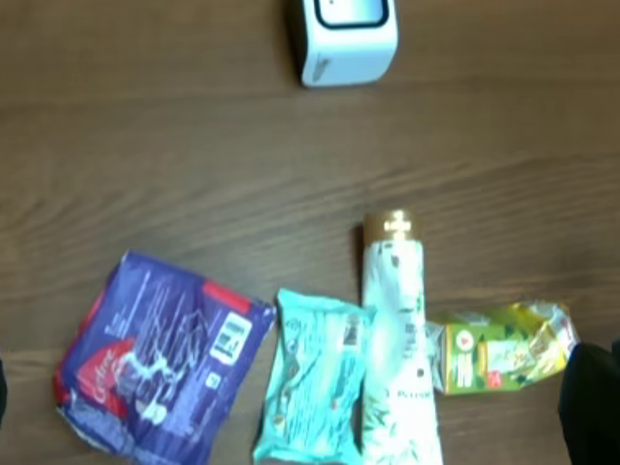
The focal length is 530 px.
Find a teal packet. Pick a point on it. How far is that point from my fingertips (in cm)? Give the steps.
Where the fingertips would meet: pixel (268, 373), depth ≈ 9.5 cm
Teal packet: pixel (324, 325), depth ≈ 42.3 cm
Forward = object depth − fingertip depth = 42.3 − 9.5 = 32.8 cm
Right of the fingertips ≈ 4.1 cm
Down from the fingertips ≈ 7.7 cm
Distance = √(forward² + right² + down²) = √(32.8² + 4.1² + 7.7²) = 33.9 cm
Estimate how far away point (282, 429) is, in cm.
39.4
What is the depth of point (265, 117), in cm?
50.9
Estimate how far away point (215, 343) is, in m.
0.37
